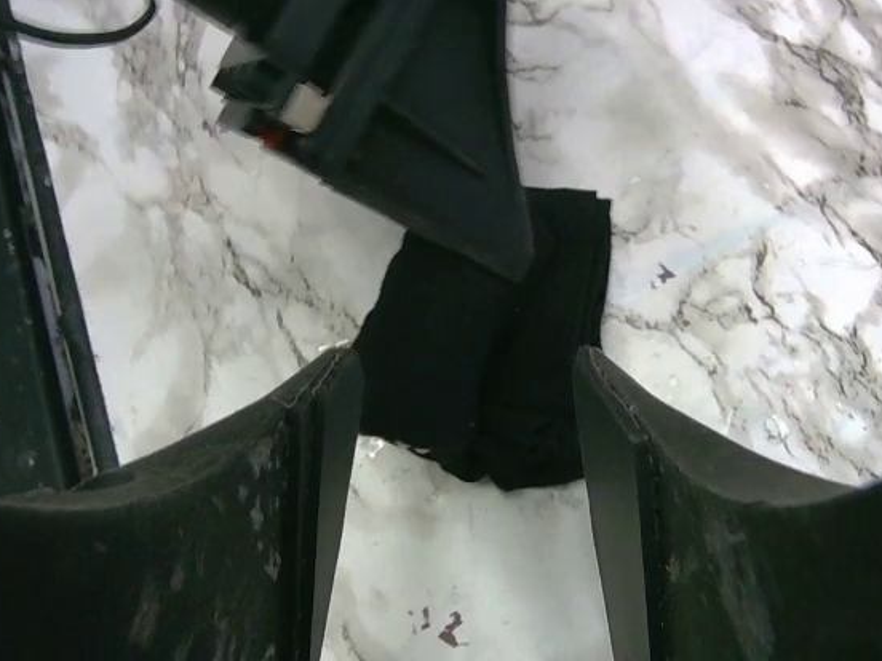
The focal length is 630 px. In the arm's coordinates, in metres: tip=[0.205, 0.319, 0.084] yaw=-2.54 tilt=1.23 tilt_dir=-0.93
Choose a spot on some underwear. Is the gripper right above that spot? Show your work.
Underwear: pixel (488, 358)
Going straight down, the gripper lands at: (496, 404)
Offset right in the picture ≈ -0.001 m
Offset up in the picture ≈ 0.013 m
Picture right, in the arm's axes = (cos(yaw), sin(yaw)) = (cos(-2.54), sin(-2.54)) = (-0.824, -0.566)
Picture up, in the arm's axes = (-sin(yaw), cos(yaw)) = (0.566, -0.824)
Move = offset right × picture right + offset up × picture up = -0.001 × (-0.824, -0.566) + 0.013 × (0.566, -0.824) = (0.008, -0.010) m
Target = tip + move = (0.205, 0.319) + (0.008, -0.010) = (0.213, 0.309) m
Length of the move = √(0.008² + (-0.010)²) = 0.013 m
Lined up (within 0.02 m)? 0.013 < 0.02, so yes
